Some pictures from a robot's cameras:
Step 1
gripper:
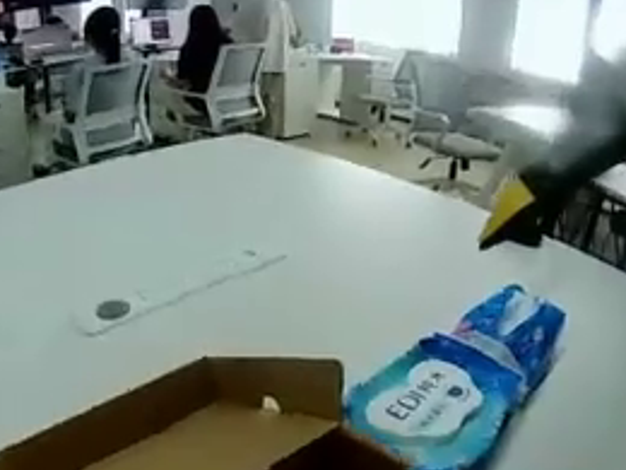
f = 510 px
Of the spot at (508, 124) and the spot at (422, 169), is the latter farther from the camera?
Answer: yes
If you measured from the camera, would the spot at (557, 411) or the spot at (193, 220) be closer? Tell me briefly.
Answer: I'd say the spot at (557, 411).
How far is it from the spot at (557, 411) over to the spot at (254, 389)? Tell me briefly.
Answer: They're about 31 centimetres apart.
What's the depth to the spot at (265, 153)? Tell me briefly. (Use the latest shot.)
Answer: About 116 centimetres.
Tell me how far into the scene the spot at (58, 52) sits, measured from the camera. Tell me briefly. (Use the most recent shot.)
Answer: The spot at (58, 52) sits about 279 centimetres away.
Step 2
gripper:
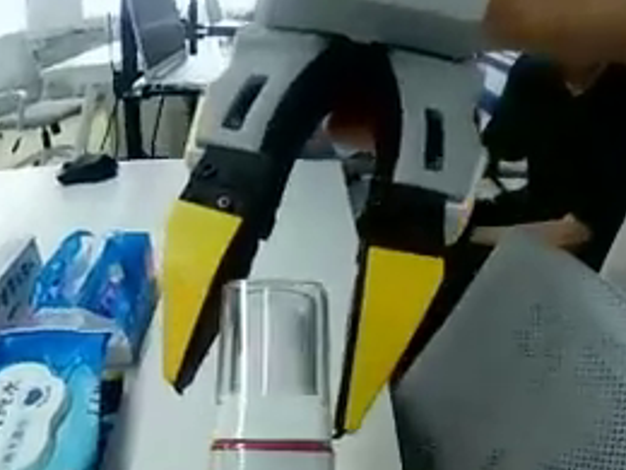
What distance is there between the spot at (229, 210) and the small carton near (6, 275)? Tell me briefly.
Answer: It's about 35 centimetres.
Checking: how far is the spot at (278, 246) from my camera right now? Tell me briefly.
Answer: I'd say 56 centimetres.
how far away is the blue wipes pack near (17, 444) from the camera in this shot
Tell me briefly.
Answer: That's 25 centimetres.
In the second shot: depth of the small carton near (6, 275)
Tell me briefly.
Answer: Estimated at 38 centimetres.
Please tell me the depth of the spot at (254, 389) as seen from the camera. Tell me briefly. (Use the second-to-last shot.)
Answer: It's roughly 37 centimetres from the lens.
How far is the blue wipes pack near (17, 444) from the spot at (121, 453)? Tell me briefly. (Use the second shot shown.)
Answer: 8 centimetres or so.
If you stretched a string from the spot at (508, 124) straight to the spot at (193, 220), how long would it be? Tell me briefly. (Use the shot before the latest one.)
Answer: Estimated: 186 centimetres.
